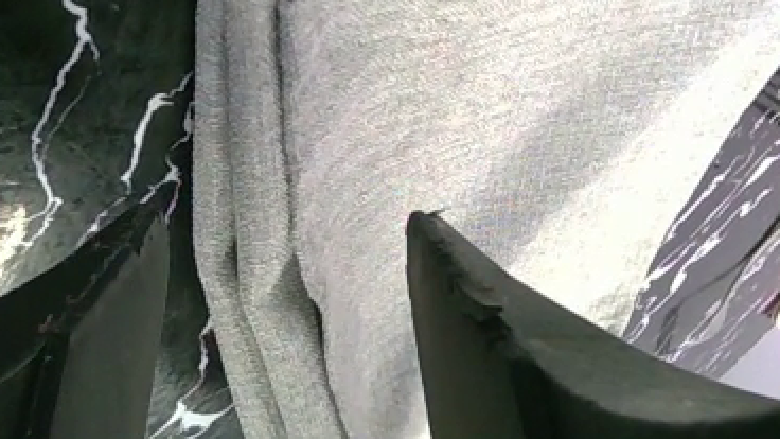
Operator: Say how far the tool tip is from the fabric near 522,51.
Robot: That's about 84 millimetres.
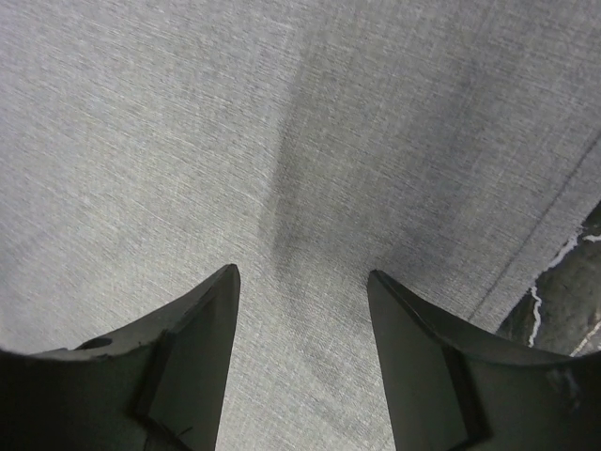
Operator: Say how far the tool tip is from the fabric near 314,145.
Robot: That's about 53 millimetres.
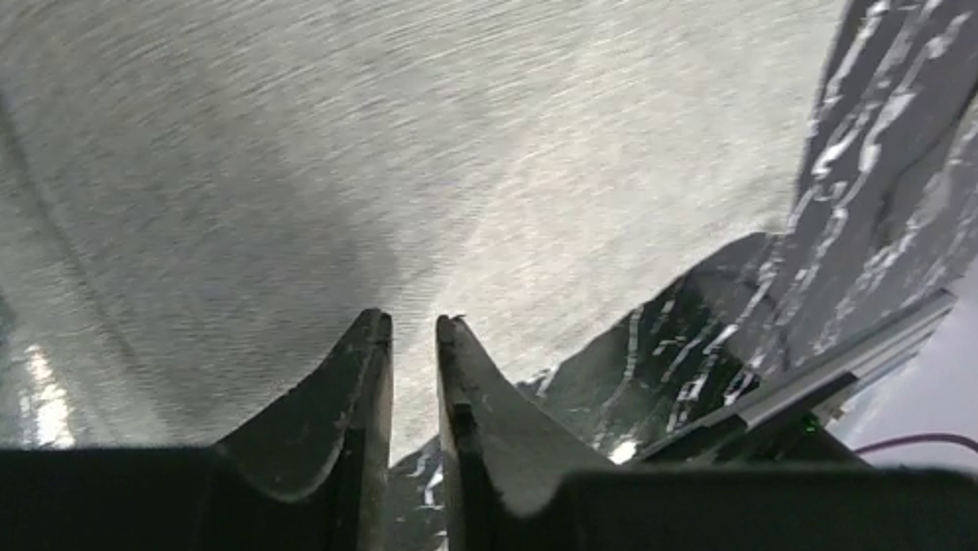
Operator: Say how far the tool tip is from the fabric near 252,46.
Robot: That's about 61 millimetres.
